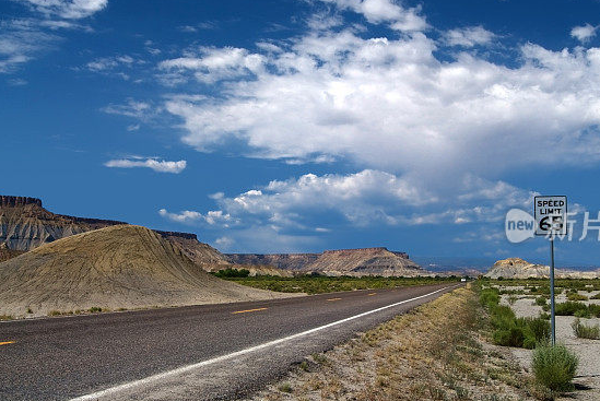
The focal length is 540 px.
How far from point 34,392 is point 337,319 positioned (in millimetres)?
12482

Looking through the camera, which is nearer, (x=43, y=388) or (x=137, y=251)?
(x=43, y=388)

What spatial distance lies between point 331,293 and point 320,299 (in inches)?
526

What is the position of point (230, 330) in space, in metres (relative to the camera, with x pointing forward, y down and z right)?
(13.37, 3.27, -1.75)

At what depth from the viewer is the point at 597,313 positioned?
1053 inches

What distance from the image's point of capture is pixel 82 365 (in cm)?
812

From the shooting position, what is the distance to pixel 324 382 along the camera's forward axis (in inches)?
312

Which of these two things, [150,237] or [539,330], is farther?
[150,237]

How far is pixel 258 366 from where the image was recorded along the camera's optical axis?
8.61m

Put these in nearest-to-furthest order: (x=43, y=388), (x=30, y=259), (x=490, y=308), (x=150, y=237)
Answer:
(x=43, y=388) < (x=490, y=308) < (x=30, y=259) < (x=150, y=237)

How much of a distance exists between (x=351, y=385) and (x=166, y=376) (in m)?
2.75

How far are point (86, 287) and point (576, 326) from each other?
82.4ft

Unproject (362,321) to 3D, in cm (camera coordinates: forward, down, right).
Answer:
(1745, 400, 204)

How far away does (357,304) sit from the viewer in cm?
2696

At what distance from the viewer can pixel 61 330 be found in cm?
1260

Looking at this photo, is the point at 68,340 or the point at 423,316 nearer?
the point at 68,340

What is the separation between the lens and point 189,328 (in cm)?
1364

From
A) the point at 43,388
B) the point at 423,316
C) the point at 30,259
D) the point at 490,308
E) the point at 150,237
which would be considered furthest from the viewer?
the point at 150,237

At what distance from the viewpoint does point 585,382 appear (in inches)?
400

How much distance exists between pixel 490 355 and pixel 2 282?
1094 inches

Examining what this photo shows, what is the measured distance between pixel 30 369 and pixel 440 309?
20.1m

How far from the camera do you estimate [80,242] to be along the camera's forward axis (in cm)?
3830

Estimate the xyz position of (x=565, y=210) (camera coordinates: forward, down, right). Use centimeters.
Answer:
(1066, 21, 531)
